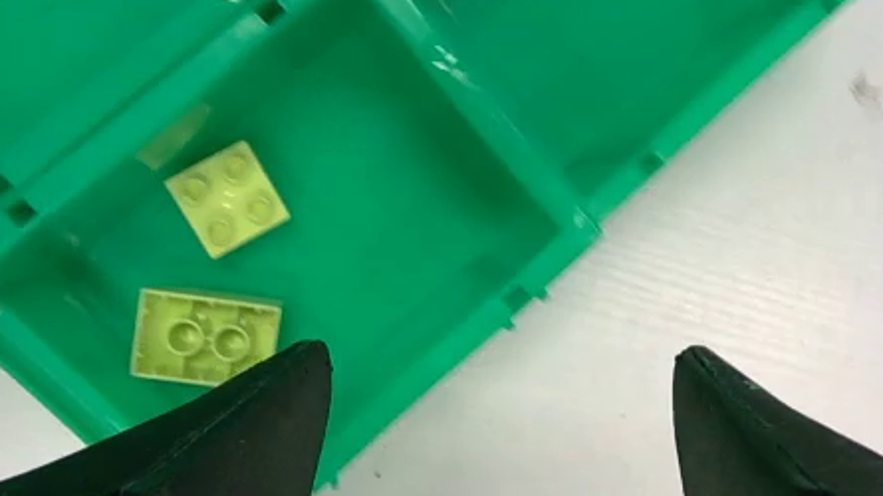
### In the picture, is moving to the pale yellow-green lego @ column 225, row 195 from the centre a move towards or away from the right edge?
a. towards
b. away from
b

### Would pulling the pale yellow-green lego @ column 225, row 195 to the right bring it closer to the centre of the photo?
a. no
b. yes
b

